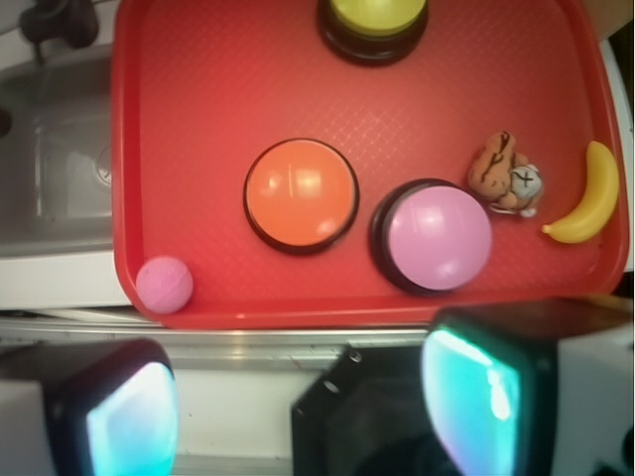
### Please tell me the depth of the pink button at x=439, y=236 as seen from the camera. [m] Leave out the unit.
0.22

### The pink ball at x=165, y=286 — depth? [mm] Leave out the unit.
236

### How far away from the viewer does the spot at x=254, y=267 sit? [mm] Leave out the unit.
264

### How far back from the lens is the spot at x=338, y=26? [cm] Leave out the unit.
25

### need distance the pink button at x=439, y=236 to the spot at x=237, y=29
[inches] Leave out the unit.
9

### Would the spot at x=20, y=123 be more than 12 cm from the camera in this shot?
Yes.

